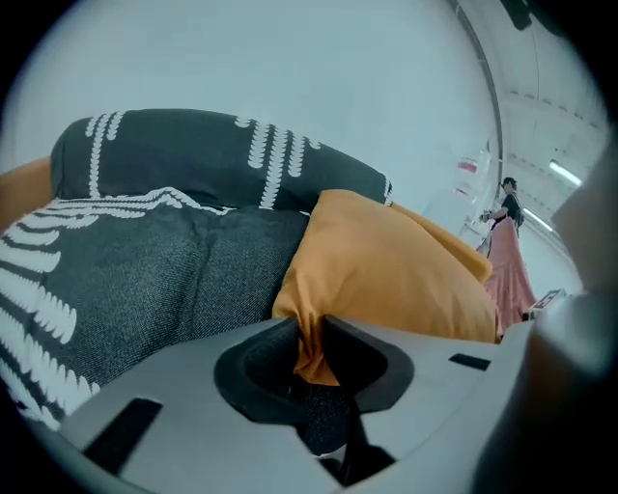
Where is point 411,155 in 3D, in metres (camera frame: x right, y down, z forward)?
(0.651, -0.566, 0.729)

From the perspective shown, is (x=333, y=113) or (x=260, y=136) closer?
(x=260, y=136)

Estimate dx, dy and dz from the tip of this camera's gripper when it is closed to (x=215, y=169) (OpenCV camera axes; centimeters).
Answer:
(-29.2, -28.5, 26.5)

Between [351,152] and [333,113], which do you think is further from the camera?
[351,152]

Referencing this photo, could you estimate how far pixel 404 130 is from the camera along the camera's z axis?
0.614 m

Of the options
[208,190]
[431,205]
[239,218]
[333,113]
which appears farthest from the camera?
[431,205]

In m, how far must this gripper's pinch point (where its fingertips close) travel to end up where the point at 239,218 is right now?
0.297

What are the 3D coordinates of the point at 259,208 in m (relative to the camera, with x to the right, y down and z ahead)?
(-0.152, -0.111, 0.430)

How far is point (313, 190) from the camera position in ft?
1.731

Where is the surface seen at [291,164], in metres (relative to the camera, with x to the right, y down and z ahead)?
(-0.061, -0.278, 0.466)

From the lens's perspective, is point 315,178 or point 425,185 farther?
point 425,185

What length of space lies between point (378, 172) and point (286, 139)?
0.493 meters

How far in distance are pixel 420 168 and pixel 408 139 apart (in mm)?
264

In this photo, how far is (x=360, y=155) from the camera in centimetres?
62.3

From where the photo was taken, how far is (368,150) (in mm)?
619

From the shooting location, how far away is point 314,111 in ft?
1.475

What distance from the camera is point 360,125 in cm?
53.7

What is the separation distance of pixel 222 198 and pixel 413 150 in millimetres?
1080

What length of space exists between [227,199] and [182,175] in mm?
164

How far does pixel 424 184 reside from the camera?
3.025 ft

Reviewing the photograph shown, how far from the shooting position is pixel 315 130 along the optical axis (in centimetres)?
49.7

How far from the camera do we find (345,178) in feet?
1.878

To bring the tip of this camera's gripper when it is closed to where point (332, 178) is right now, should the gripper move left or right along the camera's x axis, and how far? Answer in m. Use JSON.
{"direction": "right", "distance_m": 0.086}

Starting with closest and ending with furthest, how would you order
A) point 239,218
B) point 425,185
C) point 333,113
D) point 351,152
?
point 239,218 → point 333,113 → point 351,152 → point 425,185

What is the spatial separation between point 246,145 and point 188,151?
18.1 centimetres

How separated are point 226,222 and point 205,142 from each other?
29.1 centimetres
